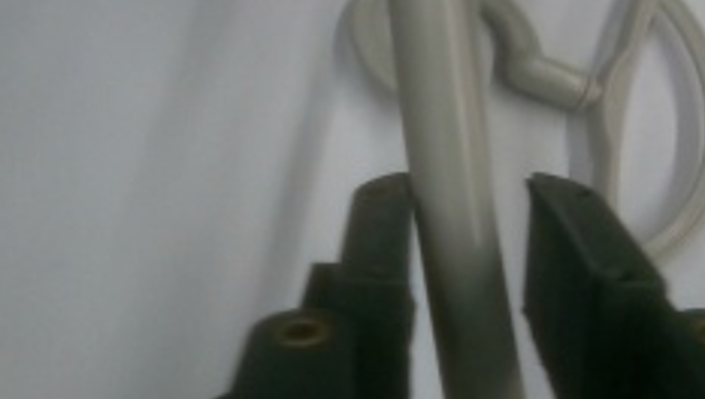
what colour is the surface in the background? pale grey or white
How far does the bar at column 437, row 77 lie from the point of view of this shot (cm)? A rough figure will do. about 10 centimetres
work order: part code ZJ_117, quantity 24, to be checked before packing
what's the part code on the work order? the part code is ZJ_117.
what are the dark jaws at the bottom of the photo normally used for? they're used for gripping and holding things.
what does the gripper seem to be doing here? picking up or holding something
